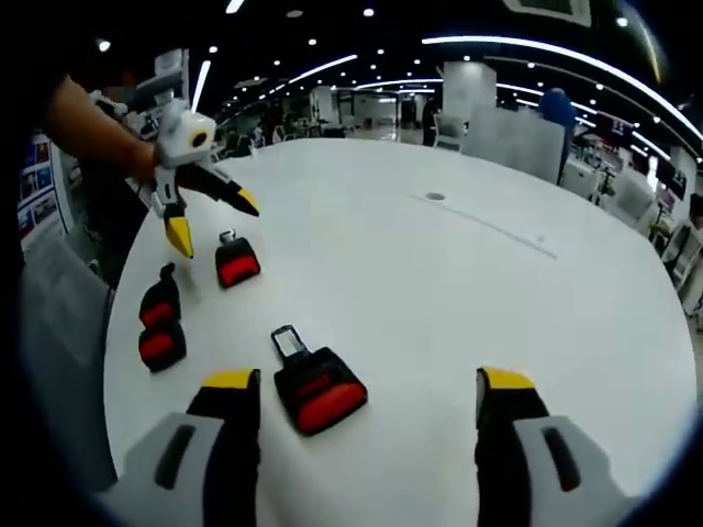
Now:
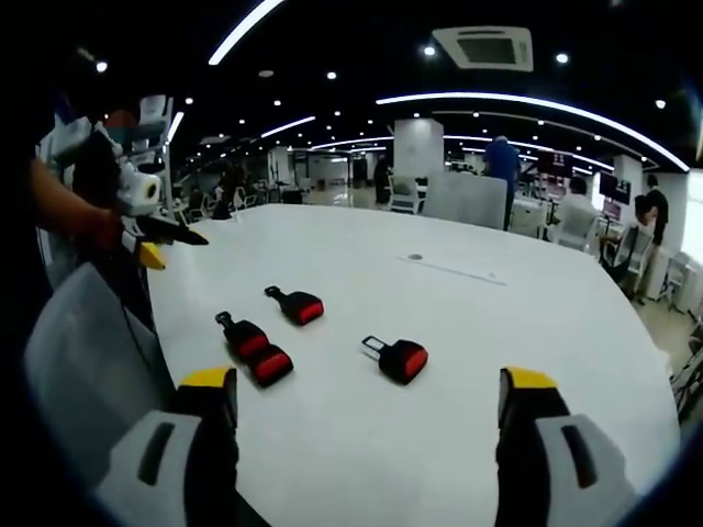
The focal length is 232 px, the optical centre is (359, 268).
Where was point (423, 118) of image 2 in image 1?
[474, 61]
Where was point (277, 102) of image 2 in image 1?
[312, 41]
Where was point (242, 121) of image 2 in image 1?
[277, 62]
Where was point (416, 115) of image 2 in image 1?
[467, 59]
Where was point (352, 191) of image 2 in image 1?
[400, 132]
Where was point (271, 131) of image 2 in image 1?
[311, 71]
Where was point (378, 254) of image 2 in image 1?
[386, 190]
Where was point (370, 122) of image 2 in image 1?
[417, 62]
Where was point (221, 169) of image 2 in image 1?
[260, 111]
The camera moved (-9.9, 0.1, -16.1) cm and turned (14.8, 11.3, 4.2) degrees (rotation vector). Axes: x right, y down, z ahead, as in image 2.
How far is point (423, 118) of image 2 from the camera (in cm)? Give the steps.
Same point in image 1: (474, 61)
Lens distortion: too large to triangulate
Depth by eye ≈ 425.5 cm
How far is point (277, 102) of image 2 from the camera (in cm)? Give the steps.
Same point in image 1: (312, 41)
Lens distortion: too large to triangulate
Depth by eye ≈ 373.5 cm
